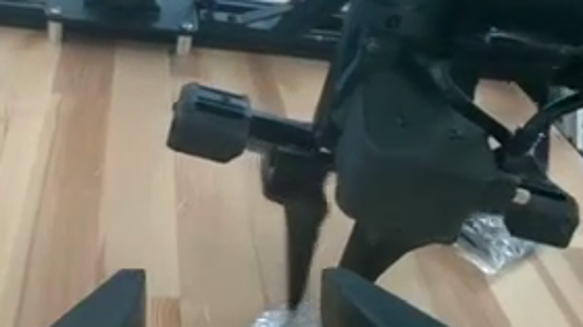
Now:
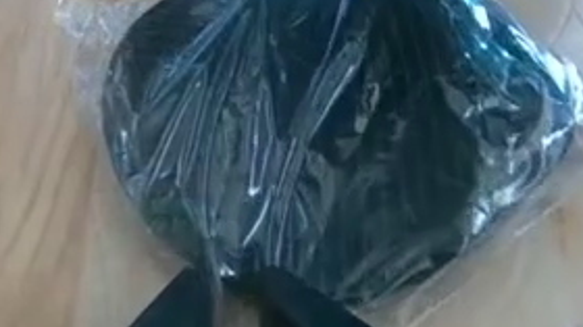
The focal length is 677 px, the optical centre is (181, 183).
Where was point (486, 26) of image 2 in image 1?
out of view
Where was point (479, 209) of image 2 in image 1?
out of view
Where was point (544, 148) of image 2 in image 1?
out of view
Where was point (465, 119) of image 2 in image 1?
out of view
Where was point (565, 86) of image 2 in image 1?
out of view
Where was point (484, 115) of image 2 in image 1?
out of view
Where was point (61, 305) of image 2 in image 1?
out of view
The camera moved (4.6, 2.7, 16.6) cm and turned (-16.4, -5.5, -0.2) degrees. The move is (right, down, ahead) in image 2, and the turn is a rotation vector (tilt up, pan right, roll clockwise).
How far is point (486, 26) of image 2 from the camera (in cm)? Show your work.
Match in image 1: out of view, so can't triangulate
Depth ≈ 13.9 cm
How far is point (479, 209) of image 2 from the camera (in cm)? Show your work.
Match in image 1: out of view, so can't triangulate
Depth ≈ 12.4 cm
